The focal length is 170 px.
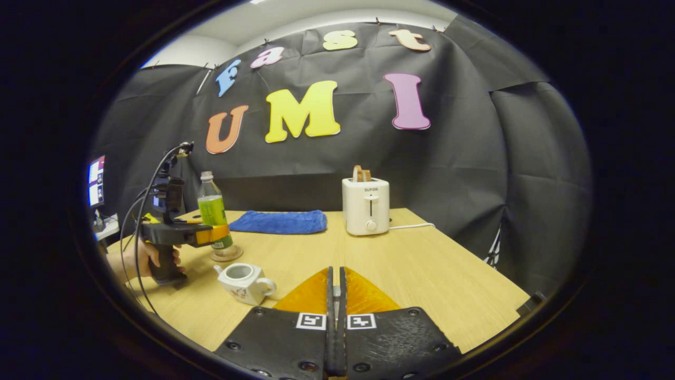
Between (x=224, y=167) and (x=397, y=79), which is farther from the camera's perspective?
(x=224, y=167)

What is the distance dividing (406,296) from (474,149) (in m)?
0.66

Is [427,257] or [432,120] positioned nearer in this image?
[427,257]

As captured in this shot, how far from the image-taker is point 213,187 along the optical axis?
287 millimetres

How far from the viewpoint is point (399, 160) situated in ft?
2.04

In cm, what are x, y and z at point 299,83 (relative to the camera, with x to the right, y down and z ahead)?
(-19.9, -61.7, 64.3)

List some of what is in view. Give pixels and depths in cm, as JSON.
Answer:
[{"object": "open teapot", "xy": [243, 282], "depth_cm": 15.8}]

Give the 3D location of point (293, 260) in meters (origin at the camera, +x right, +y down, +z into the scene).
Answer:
(-0.098, 0.162, 0.328)

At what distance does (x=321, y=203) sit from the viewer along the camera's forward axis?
69.7cm

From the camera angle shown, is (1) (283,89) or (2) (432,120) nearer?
(2) (432,120)

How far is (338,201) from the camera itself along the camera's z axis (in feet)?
2.26

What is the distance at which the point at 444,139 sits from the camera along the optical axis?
0.55m

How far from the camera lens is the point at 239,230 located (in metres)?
0.47

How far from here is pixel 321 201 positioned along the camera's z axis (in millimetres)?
697

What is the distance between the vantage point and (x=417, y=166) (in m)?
0.61

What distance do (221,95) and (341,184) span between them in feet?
3.54

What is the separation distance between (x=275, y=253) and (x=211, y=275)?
0.17 metres

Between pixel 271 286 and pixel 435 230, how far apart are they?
0.45m
